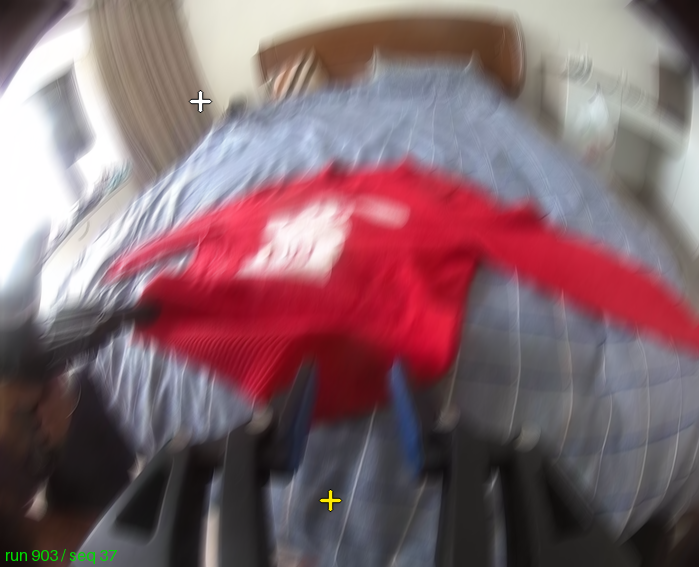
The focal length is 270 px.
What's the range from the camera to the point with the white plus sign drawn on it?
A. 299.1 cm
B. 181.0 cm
B.
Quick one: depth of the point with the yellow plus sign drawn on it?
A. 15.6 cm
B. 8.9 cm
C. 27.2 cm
A.
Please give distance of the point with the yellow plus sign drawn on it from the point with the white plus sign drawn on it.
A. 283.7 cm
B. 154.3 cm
A.
